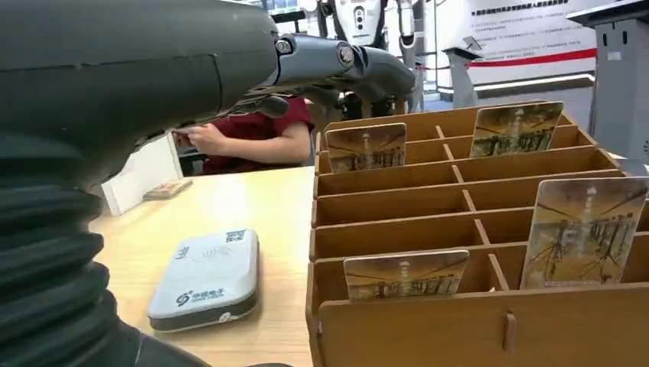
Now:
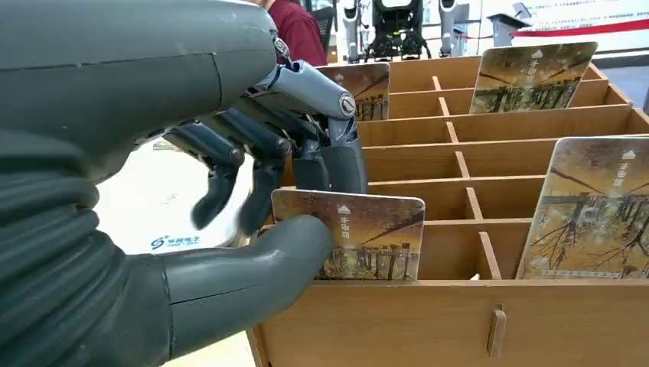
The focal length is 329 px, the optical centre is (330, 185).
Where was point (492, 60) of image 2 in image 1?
[485, 116]
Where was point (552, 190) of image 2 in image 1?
[540, 219]
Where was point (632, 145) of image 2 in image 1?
[592, 184]
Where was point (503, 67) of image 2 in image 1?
[494, 122]
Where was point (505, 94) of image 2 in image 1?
[497, 141]
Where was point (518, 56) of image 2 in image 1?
[505, 114]
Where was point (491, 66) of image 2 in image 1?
[485, 121]
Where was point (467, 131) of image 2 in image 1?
[470, 172]
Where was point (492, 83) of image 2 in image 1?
[486, 134]
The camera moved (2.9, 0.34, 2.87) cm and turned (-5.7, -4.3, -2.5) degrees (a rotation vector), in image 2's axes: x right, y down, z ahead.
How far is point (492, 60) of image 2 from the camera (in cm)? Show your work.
Match in image 1: (485, 116)
Lens distortion: small
Corrected for the turn = (485, 116) rotated by (5.7, 4.3, 2.5) degrees = (525, 85)
Shift in x = 525 − 492 = 33 px
Pixels from centre = 525 − 330 = 195 px
Depth = (focal length × move right − pixels from centre × move ahead) / shift = (329 × 2.9 − 195 × 2.87) / 33 = (954.1 − 559.65) / 33 = 394.45 / 33 = 12.0 cm
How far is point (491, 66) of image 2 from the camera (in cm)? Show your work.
Match in image 1: (485, 121)
Lens distortion: small
Corrected for the turn = (485, 121) rotated by (5.7, 4.3, 2.5) degrees = (524, 91)
Shift in x = 524 − 491 = 33 px
Pixels from centre = 524 − 330 = 194 px
Depth = (focal length × move right − pixels from centre × move ahead) / shift = (329 × 2.9 − 194 × 2.87) / 33 = (954.1 − 556.78) / 33 = 397.32 / 33 = 12.0 cm
